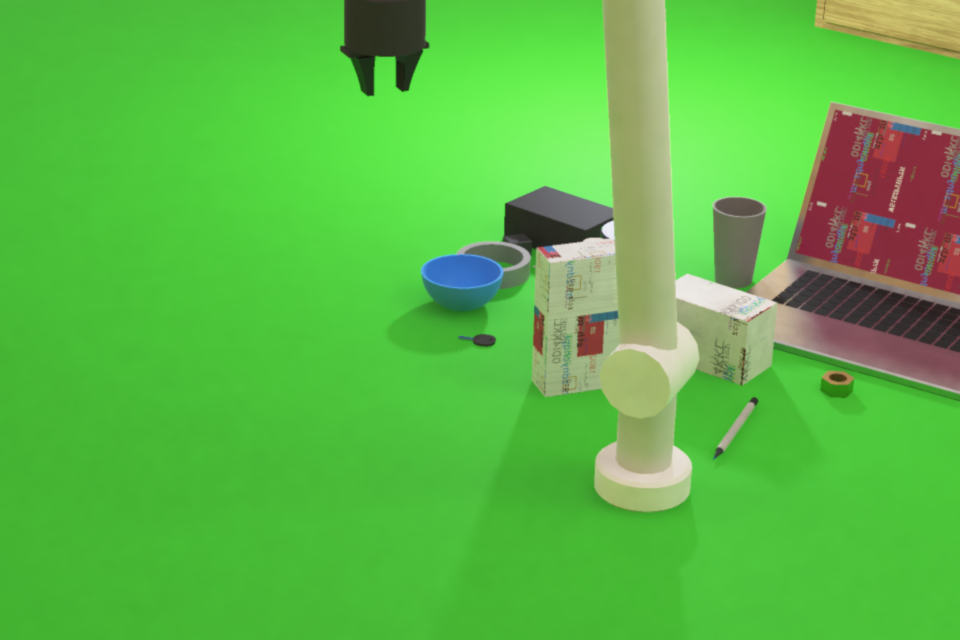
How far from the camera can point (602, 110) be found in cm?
303.0

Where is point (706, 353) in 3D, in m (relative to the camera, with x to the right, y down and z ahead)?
(0.259, 0.038, 2.231)

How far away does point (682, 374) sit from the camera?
75.72 inches

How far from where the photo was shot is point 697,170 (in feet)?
9.221

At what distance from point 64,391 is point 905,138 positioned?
107.8cm

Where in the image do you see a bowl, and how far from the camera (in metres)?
(462,281), 2.421 metres

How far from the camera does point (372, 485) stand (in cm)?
200.3

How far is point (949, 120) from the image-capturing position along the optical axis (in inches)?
118.92

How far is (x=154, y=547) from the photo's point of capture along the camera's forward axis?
1891 mm

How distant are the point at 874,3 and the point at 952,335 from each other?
1176mm

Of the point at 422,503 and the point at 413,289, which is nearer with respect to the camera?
the point at 422,503

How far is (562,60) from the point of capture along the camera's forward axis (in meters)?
3.246

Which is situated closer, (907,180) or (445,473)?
(445,473)

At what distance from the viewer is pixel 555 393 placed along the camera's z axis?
2183 mm

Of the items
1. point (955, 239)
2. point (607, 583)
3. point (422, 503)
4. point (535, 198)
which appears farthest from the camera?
point (535, 198)

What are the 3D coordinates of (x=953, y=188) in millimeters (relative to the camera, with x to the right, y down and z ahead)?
(585, -162, 2414)

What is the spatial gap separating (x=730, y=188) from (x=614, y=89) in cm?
96.6

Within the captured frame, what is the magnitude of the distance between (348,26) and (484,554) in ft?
1.739
